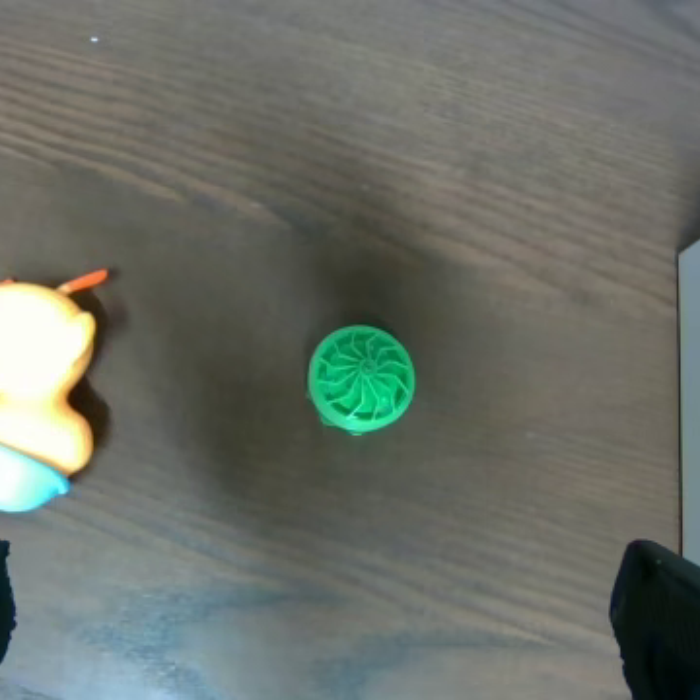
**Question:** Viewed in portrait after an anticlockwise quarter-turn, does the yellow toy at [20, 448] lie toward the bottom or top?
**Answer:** Bottom

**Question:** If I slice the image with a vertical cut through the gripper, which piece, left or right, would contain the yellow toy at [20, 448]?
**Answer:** Left

